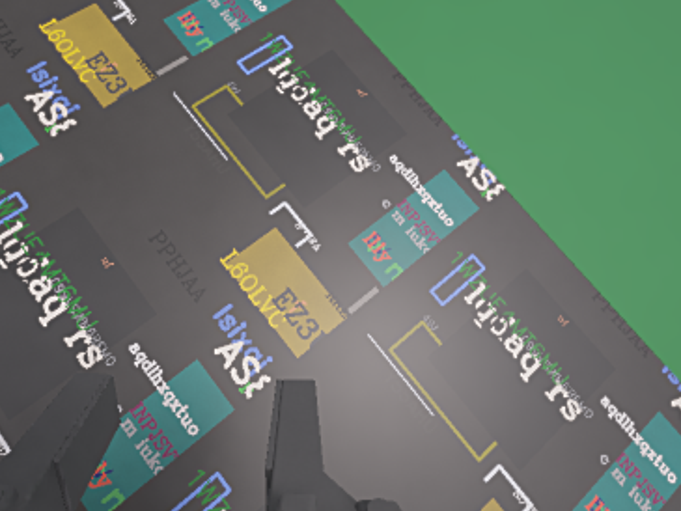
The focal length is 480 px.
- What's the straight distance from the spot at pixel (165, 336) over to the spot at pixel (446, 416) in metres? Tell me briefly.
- About 0.161 meters apart.
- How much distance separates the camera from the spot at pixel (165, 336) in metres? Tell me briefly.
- The camera is 0.253 meters from the spot at pixel (165, 336).
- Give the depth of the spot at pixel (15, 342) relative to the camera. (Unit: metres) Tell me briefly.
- I'd estimate 0.239 meters.
